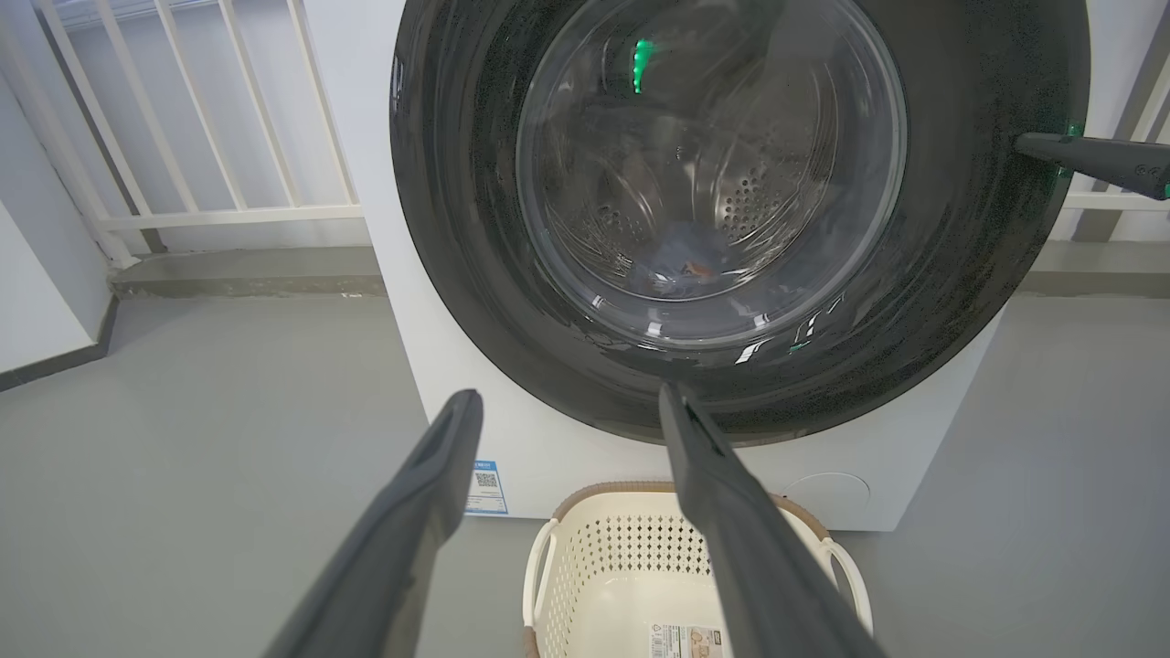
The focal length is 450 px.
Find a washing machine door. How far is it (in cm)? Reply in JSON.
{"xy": [456, 228], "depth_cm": 36.2}
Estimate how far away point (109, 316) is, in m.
1.147
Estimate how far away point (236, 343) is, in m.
1.068
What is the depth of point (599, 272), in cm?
42.2
